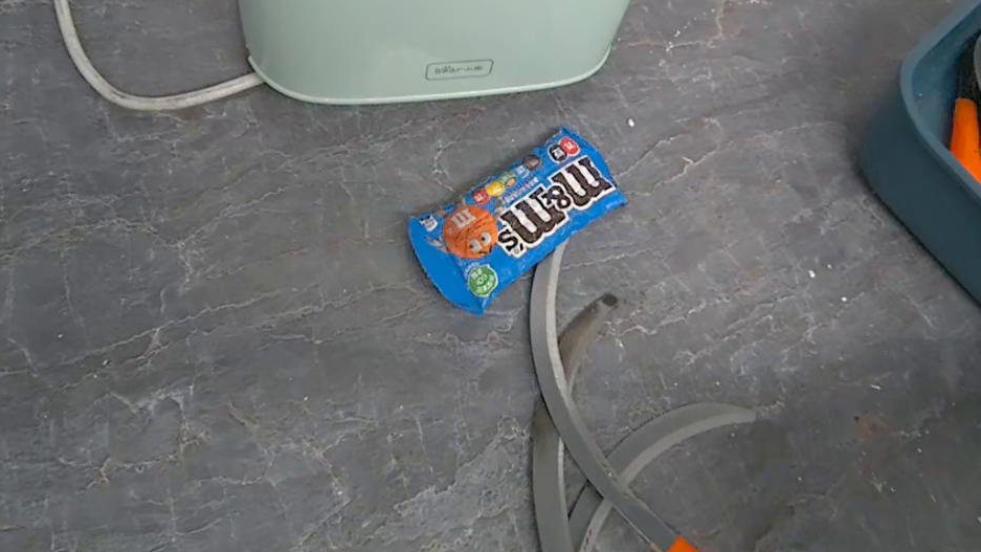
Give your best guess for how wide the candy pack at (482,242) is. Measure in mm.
52 mm
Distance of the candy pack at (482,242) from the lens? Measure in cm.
38.2 cm
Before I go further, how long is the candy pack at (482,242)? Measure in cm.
12.4 cm
